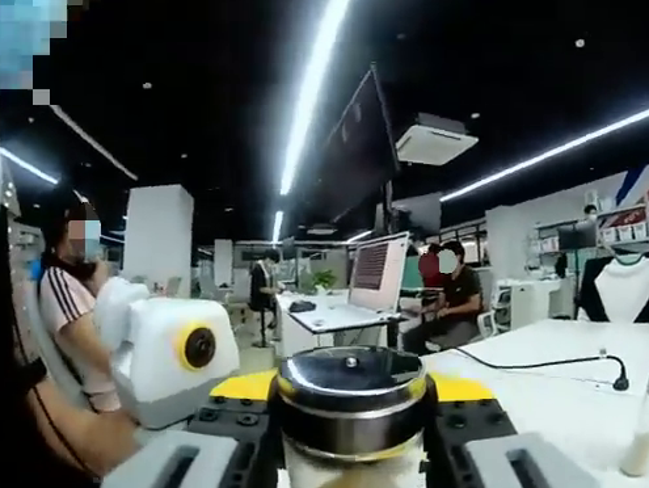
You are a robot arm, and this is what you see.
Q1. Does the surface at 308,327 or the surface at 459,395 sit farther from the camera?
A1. surface at 308,327

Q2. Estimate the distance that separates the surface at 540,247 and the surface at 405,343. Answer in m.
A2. 4.34

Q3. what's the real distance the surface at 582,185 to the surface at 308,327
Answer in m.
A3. 5.72

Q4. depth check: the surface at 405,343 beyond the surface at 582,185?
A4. no

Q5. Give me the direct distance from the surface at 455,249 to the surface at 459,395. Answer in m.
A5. 2.35

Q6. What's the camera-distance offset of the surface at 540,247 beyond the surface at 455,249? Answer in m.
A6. 2.15

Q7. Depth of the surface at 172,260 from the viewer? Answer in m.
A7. 4.30

